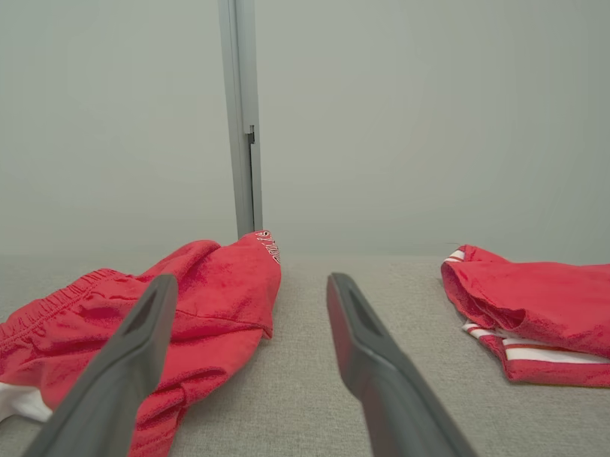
[INFO] larger camera distance the spot at pixel (560, 18) or the red shorts located at (205, 305): spot at pixel (560, 18)
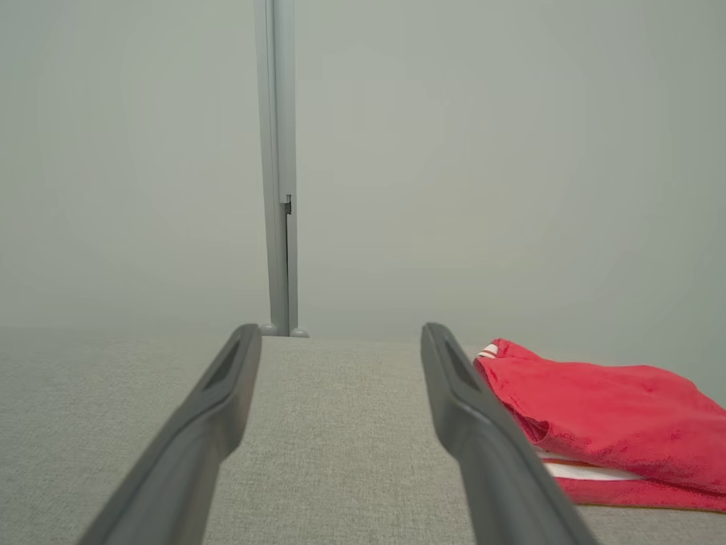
[INFO] larger camera distance the spot at pixel (646, 449) or the spot at pixel (711, 209): spot at pixel (711, 209)
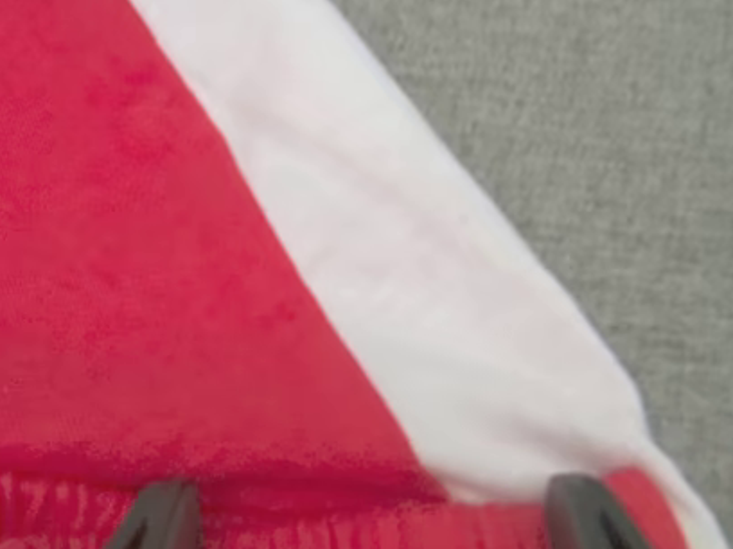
[INFO] larger camera distance the spot at pixel (715, 286) or the spot at pixel (635, 34): spot at pixel (635, 34)
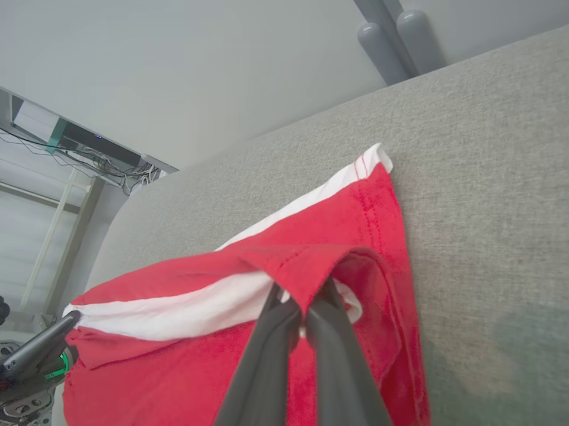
[INFO] larger camera distance the spot at pixel (354, 207) or the table located at (542, 177): spot at pixel (354, 207)
